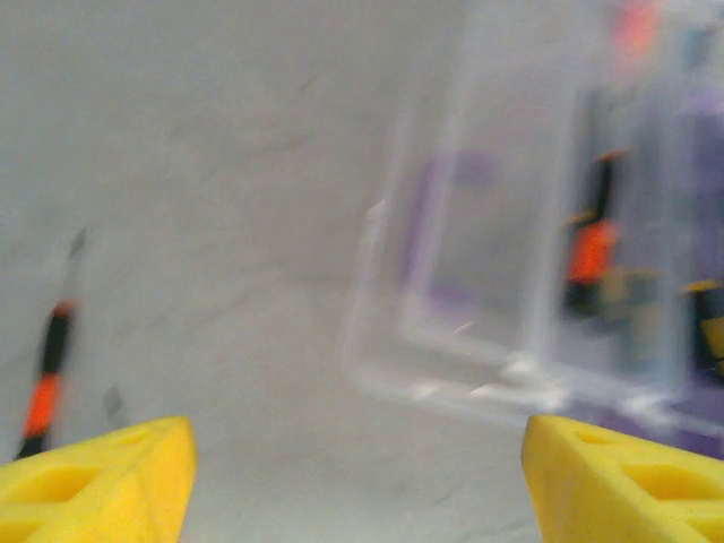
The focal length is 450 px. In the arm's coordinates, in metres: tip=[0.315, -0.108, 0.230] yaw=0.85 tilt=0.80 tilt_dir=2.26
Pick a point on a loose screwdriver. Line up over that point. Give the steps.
Loose screwdriver: at (48, 373)
Spot straight below the gripper: (305, 430)
Offset right in the picture ≈ -0.159 m
Offset up in the picture ≈ 0.033 m
Picture right, in the arm's axes = (cos(yaw), sin(yaw)) = (cos(0.85), sin(0.85)) = (0.660, 0.751)
Picture up, in the arm's axes = (-sin(yaw), cos(yaw)) = (-0.751, 0.660)
Move = offset right × picture right + offset up × picture up = -0.159 × (0.660, 0.751) + 0.033 × (-0.751, 0.660) = (-0.130, -0.098) m
Target = tip + move = (0.315, -0.108) + (-0.130, -0.098) = (0.185, -0.206) m
Length of the move = √((-0.130)² + (-0.098)²) = 0.163 m
Lined up before the move (within 0.02 m)? 0.163 ≥ 0.02, so no
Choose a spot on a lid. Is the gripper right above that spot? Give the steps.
Lid: at (497, 261)
Spot straight below the gripper: (305, 430)
Offset right in the picture ≈ 0.142 m
Offset up in the picture ≈ 0.121 m
Picture right, in the arm's axes = (cos(yaw), sin(yaw)) = (cos(0.85), sin(0.85)) = (0.660, 0.751)
Picture up, in the arm's axes = (-sin(yaw), cos(yaw)) = (-0.751, 0.660)
Move = offset right × picture right + offset up × picture up = 0.142 × (0.660, 0.751) + 0.121 × (-0.751, 0.660) = (0.003, 0.187) m
Target = tip + move = (0.315, -0.108) + (0.003, 0.187) = (0.318, 0.079) m
Length of the move = √(0.003² + 0.187²) = 0.187 m
Lined up (within 0.02 m)? 0.187 ≥ 0.02, so no
